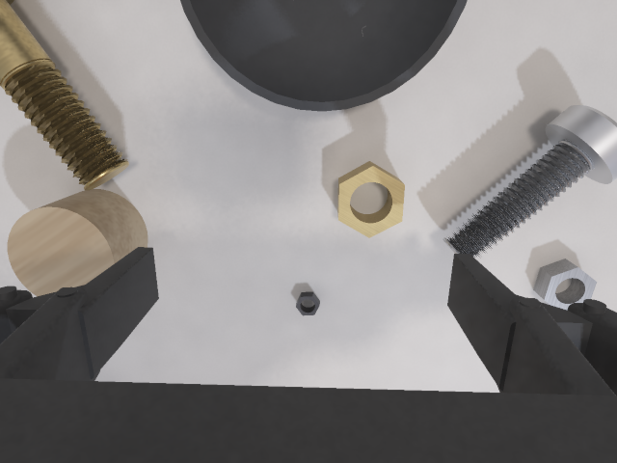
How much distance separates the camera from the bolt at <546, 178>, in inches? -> 5.9in.
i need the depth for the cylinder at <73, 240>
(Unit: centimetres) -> 15.4cm.
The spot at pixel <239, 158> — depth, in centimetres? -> 17.4cm.
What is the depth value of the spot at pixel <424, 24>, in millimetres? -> 138mm.
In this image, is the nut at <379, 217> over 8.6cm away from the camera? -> Yes.
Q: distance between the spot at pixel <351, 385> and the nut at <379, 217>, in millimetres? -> 91mm.
